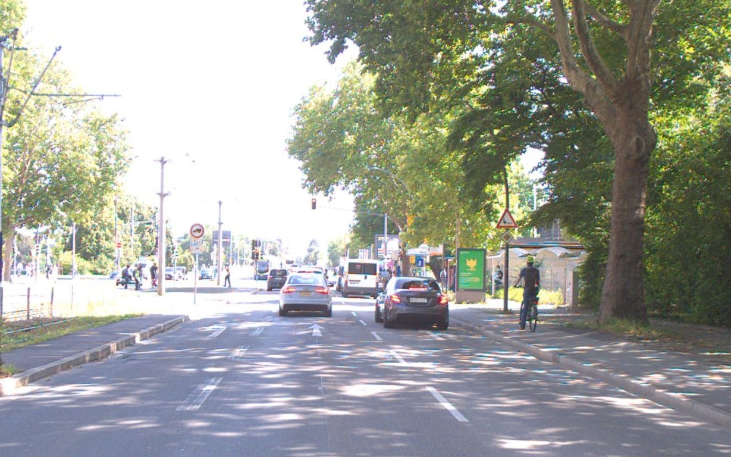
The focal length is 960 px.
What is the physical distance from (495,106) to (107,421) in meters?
27.4

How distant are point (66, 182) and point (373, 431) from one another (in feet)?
224

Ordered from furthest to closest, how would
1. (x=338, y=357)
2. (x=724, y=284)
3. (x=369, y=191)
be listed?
(x=369, y=191), (x=724, y=284), (x=338, y=357)

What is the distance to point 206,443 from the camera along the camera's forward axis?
8569mm

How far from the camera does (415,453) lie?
27.5 feet

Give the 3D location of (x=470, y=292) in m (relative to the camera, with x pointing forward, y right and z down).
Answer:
(45.30, 4.94, 2.86)

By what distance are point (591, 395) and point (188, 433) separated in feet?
20.5

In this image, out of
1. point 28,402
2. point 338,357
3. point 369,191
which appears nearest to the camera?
point 28,402

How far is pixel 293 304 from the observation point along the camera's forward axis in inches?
1238

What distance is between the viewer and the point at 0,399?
11.6 meters

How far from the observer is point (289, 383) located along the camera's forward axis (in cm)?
1312

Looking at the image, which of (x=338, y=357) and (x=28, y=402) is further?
(x=338, y=357)

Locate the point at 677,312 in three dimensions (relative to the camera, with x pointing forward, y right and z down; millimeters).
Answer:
(28739, 9193, 2381)

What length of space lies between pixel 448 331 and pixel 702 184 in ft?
25.2

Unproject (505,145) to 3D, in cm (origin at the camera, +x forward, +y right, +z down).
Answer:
(3579, 513, -291)

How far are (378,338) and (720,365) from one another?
8.75 meters

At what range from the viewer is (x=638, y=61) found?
2321cm

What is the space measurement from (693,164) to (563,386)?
14.2m

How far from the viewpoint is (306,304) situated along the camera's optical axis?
3143 cm

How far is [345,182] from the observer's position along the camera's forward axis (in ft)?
218

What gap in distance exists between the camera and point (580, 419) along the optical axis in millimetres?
10796

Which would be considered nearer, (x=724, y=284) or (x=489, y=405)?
(x=489, y=405)

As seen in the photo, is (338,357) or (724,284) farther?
(724,284)
